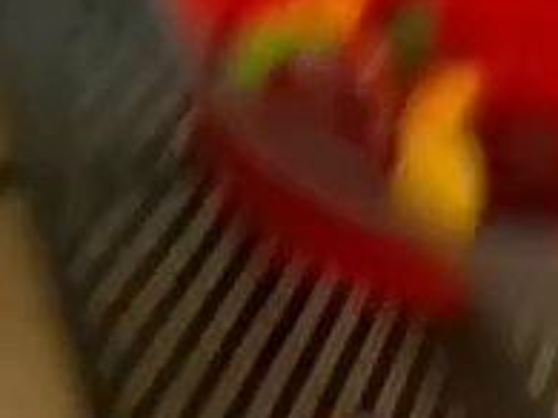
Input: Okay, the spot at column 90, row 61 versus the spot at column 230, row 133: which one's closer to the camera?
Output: The spot at column 230, row 133
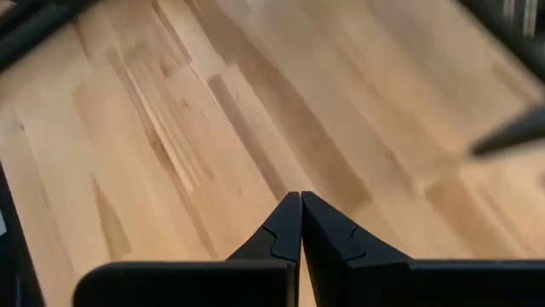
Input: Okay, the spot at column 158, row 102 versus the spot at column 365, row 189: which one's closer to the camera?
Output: The spot at column 365, row 189
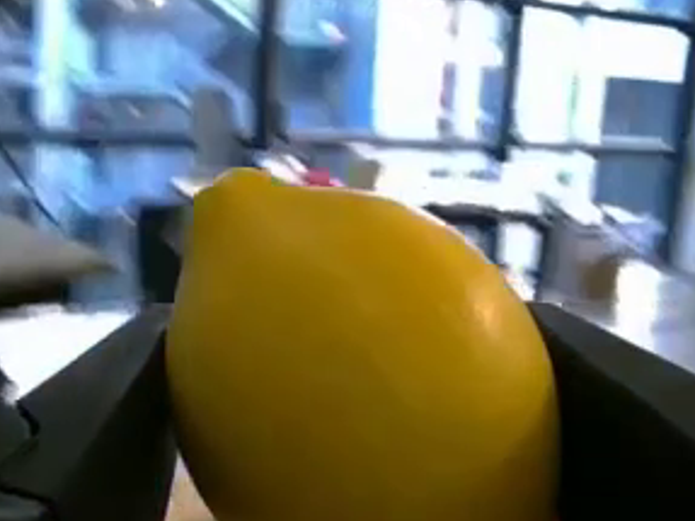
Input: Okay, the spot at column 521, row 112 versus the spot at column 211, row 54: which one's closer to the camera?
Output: The spot at column 211, row 54
